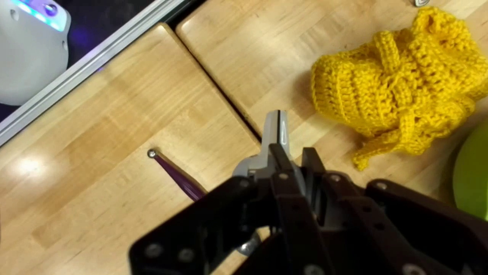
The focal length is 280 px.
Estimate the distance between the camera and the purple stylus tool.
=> Approx. 317 millimetres
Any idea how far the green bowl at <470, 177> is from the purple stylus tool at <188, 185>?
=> Approx. 280 millimetres
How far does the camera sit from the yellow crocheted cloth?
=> Approx. 245 millimetres
